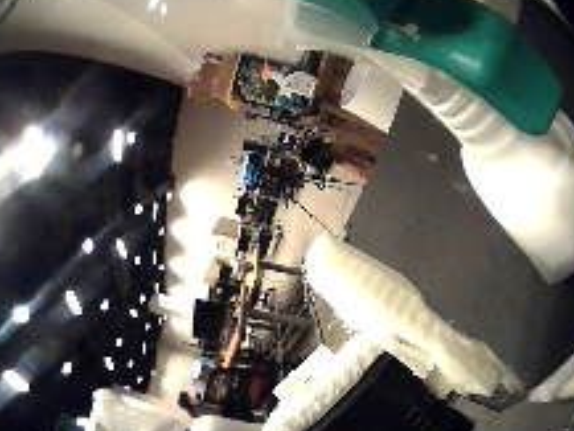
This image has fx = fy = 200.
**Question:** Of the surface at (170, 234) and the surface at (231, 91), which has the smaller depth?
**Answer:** surface at (231, 91)

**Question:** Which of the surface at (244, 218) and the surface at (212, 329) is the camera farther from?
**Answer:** surface at (244, 218)

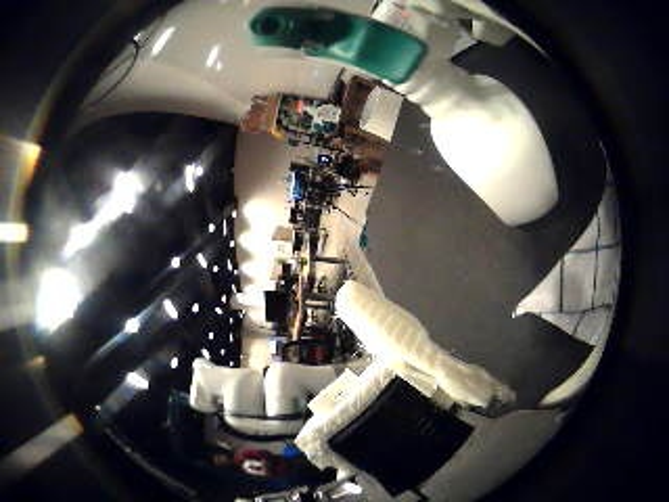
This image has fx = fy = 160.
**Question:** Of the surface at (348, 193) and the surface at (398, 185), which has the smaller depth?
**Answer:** surface at (398, 185)

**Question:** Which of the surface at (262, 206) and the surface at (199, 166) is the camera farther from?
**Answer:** surface at (262, 206)

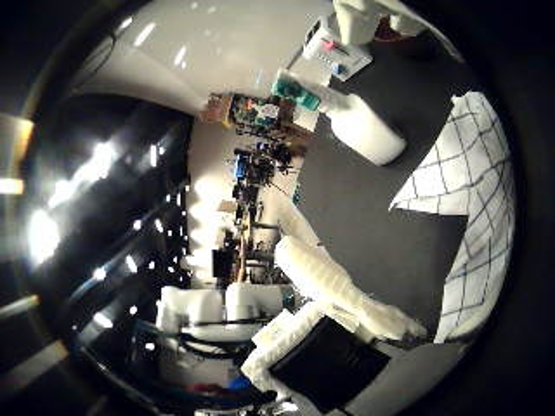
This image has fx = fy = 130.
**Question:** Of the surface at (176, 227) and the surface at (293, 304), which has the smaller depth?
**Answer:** surface at (293, 304)

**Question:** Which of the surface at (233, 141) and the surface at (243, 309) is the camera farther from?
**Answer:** surface at (233, 141)

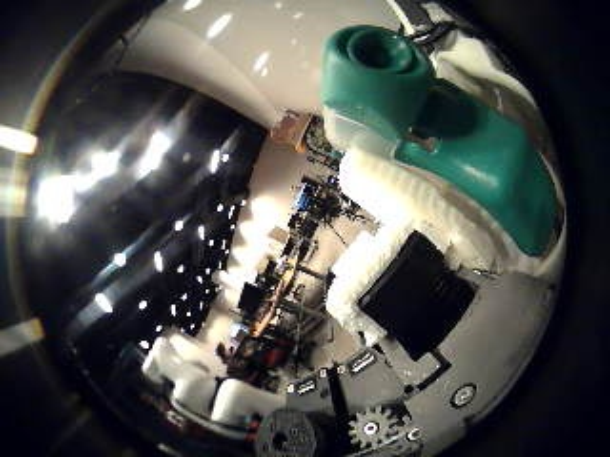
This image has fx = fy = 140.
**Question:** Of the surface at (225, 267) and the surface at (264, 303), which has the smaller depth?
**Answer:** surface at (264, 303)

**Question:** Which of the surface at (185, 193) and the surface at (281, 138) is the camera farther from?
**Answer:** surface at (185, 193)

